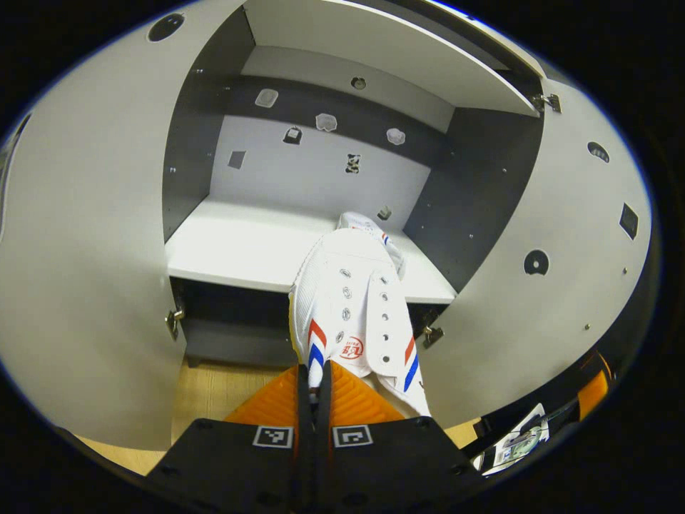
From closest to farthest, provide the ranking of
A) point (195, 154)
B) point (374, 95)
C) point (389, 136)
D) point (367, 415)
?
point (367, 415), point (195, 154), point (374, 95), point (389, 136)

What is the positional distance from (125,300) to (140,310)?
0.041 m

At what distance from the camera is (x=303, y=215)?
20.76 inches

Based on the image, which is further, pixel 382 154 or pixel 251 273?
pixel 382 154

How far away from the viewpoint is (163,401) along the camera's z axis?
0.595 ft

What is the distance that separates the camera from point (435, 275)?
1.526 feet

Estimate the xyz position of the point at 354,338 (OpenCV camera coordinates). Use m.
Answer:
(0.010, 0.067, 0.156)

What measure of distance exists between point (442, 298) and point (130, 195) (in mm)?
477

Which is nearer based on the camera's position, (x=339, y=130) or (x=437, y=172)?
(x=339, y=130)

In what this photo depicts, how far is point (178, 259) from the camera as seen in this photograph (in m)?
0.256

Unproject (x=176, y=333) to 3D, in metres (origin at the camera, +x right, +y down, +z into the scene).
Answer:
(-0.260, 0.141, 0.274)

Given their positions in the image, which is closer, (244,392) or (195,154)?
(195,154)

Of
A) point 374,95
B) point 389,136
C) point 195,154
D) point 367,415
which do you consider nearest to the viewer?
point 367,415

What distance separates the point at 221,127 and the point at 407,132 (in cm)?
42.3

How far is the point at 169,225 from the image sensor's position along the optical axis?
254 millimetres

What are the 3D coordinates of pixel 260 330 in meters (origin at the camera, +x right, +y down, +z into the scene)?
(-0.173, 0.181, 0.443)

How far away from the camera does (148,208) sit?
5.91 inches

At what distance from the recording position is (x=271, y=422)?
0.217ft

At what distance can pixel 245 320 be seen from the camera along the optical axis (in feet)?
1.482

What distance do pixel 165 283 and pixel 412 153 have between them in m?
0.597

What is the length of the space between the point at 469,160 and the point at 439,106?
0.183m

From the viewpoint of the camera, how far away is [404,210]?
0.625m

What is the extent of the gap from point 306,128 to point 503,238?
0.461 metres
